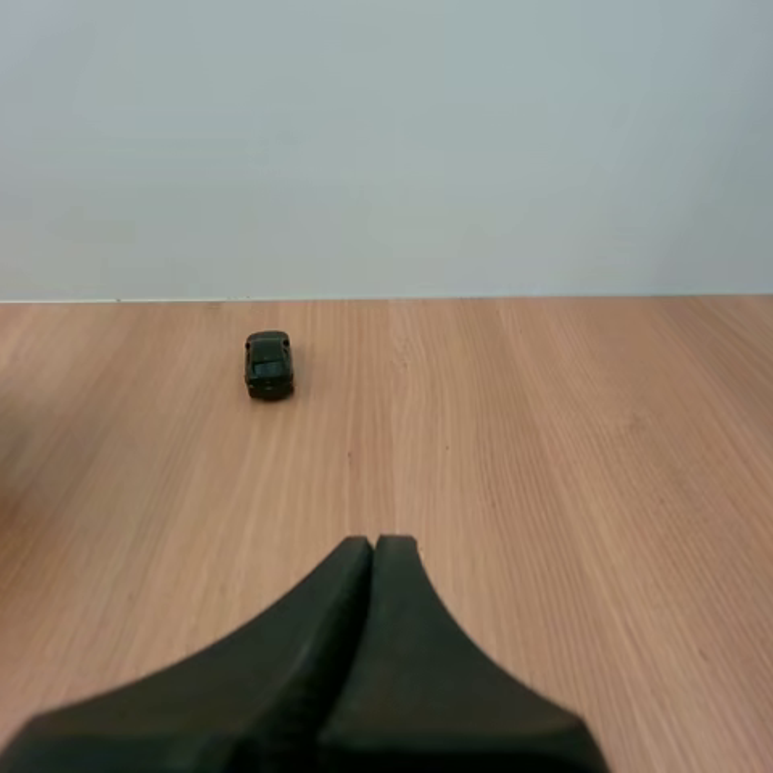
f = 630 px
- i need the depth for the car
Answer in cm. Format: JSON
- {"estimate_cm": 38.3}
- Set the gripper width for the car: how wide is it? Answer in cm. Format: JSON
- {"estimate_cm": 2.7}
